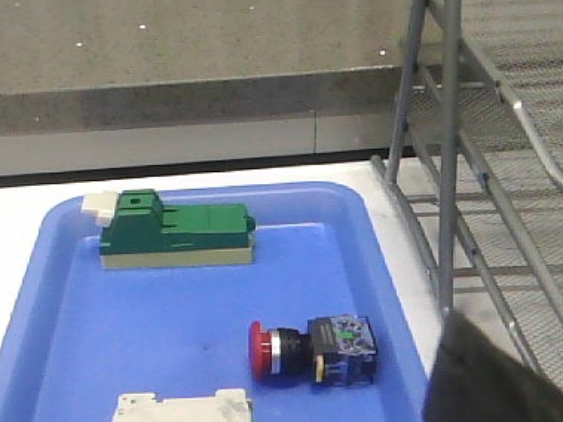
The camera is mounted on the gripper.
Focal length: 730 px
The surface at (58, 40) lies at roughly 73.1 centimetres from the camera.
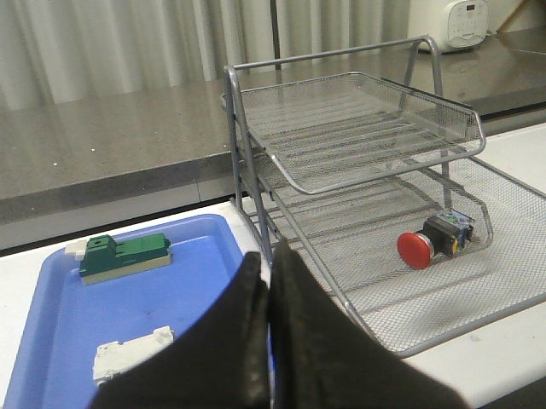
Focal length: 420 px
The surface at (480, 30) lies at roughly 130.5 centimetres from the camera.
